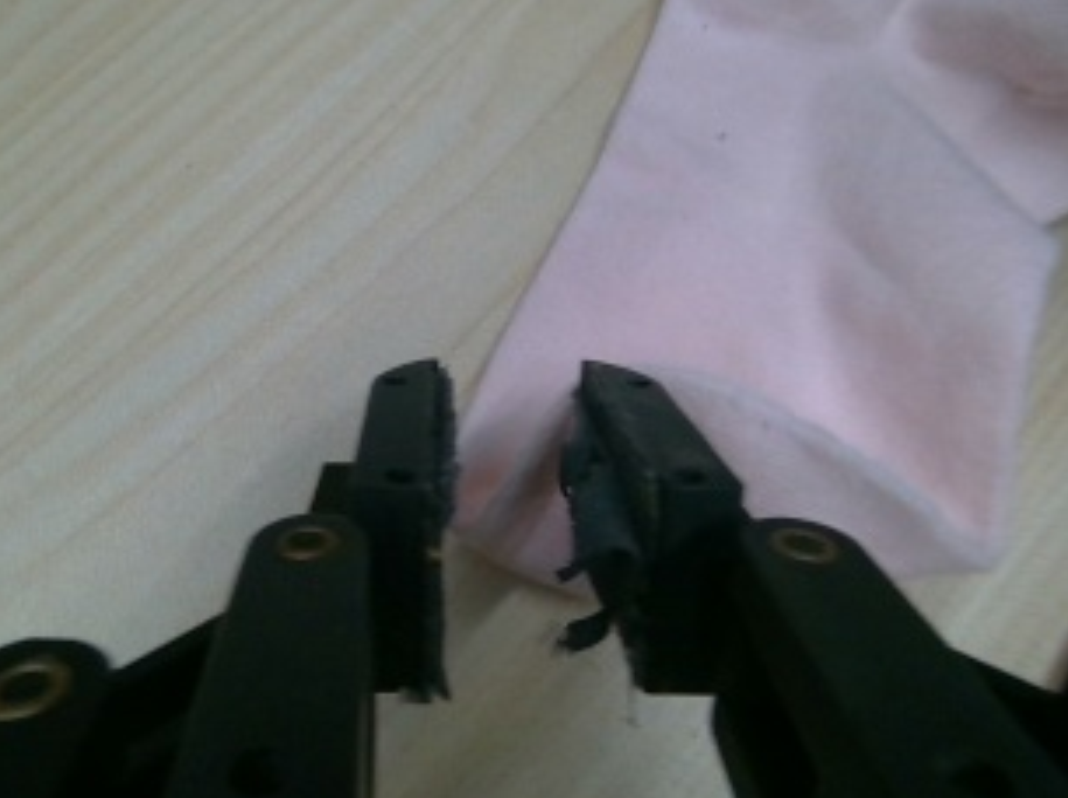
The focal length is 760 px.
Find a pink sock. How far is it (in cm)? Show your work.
Pixel: (873, 117)
Edges: (600, 167), (1027, 352)
Apparent size = sqrt((1027 - 600)^2 + (352 - 167)^2) = 465 px
Actual size ≈ 8.2 cm
Distance = focal length * actual size / apparent size = 760 * 8.2 / 465 = 13.4 cm
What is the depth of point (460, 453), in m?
0.116
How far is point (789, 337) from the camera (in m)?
0.135
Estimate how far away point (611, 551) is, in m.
0.079
